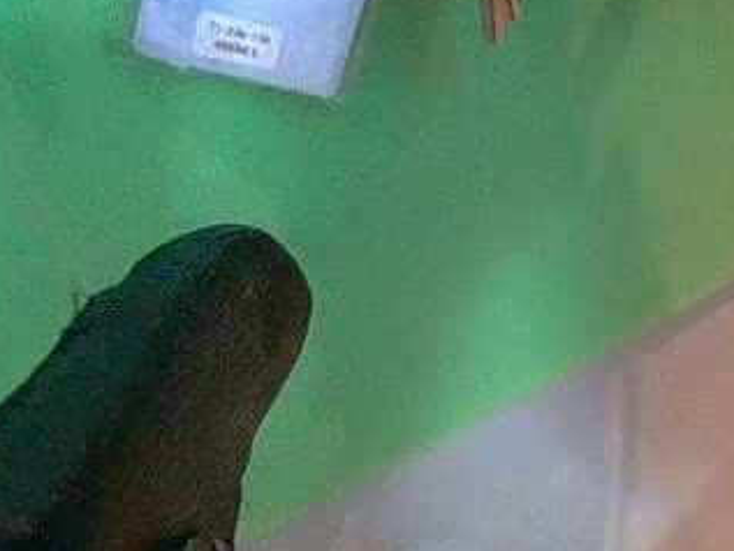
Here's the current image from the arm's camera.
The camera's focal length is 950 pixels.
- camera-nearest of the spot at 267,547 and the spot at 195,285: the spot at 195,285
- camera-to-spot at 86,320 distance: 84 mm
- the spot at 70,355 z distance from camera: 78 mm
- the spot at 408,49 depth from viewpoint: 251 mm
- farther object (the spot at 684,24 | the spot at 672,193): the spot at 672,193
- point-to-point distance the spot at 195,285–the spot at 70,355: 12 mm
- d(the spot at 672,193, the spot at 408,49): 136 mm
